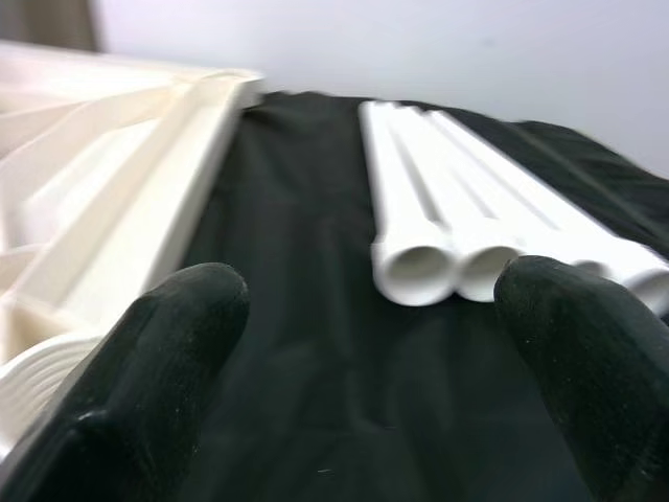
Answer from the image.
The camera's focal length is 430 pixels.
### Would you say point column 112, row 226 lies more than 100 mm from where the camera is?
yes

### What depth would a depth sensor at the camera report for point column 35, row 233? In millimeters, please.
263 mm

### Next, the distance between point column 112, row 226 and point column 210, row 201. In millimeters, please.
89 mm

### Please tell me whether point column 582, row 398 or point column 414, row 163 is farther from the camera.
point column 414, row 163

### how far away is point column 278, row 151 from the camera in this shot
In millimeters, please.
438 mm

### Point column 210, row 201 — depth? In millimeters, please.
341 mm

